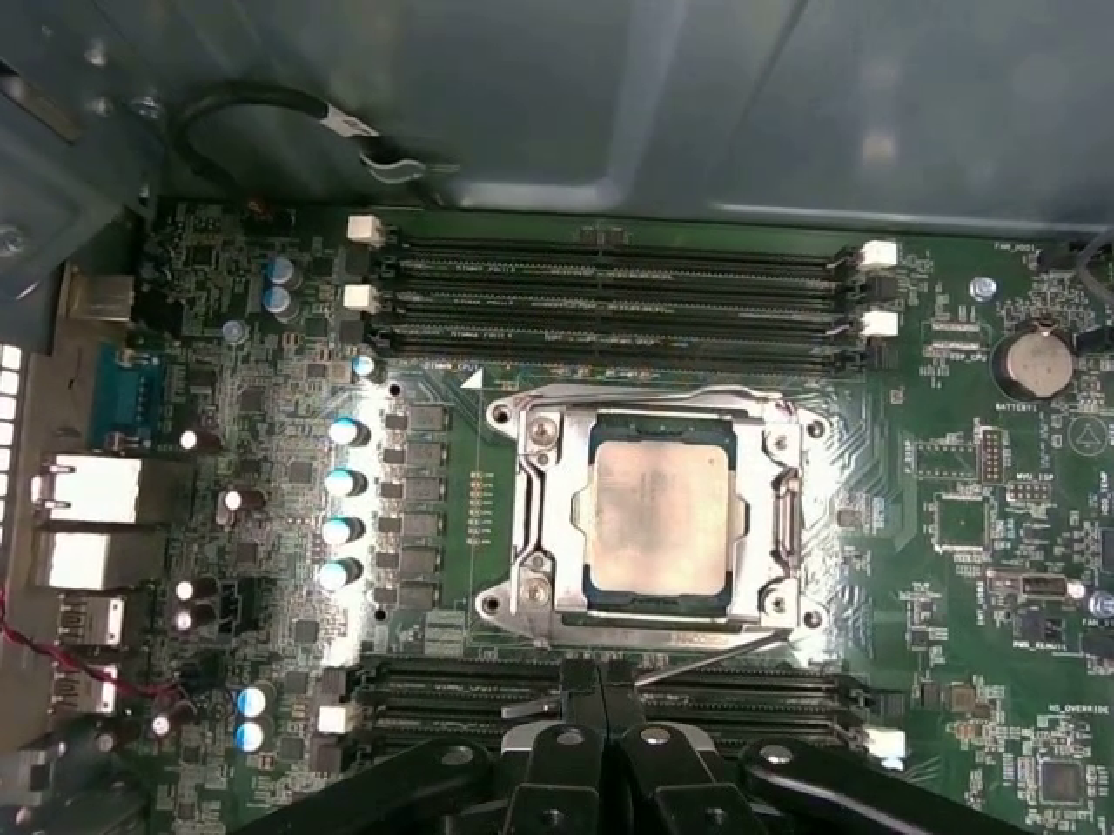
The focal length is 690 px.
Input: What distance is the metal cover from the camera at? In centimetres, please. Roughly is fine. Don't use digits.
Output: Twenty centimetres
Input: Tell me if the round coin battery is wider than 6 centimetres. Return a boolean.
Output: False
Input: Let me know the depth of the chip. In centimetres, please. Roughly is fine. Don't use digits.
Output: Twenty centimetres
